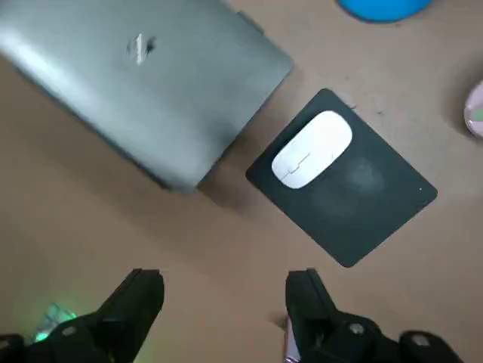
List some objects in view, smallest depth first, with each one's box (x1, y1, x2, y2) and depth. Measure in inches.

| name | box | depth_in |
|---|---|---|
| gray laptop | [0, 0, 291, 191] | 13.5 |
| white computer mouse | [272, 110, 352, 189] | 14.3 |
| black mouse pad | [246, 89, 437, 267] | 15.5 |

